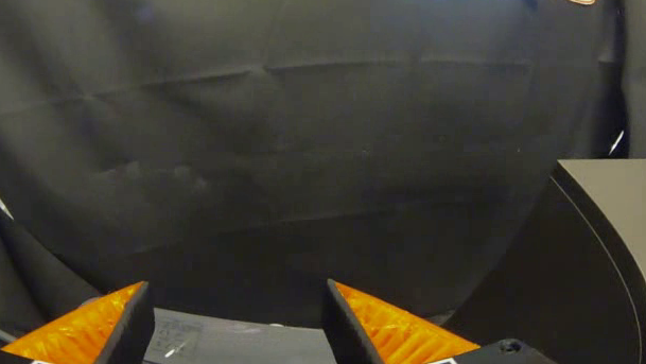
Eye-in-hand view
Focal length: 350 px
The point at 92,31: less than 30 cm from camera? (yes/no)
No
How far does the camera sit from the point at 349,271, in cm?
90.6 cm
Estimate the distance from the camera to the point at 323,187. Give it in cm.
75.7 cm
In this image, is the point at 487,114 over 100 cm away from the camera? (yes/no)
No
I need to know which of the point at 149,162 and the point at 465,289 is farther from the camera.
The point at 465,289
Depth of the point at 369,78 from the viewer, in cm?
64.9 cm
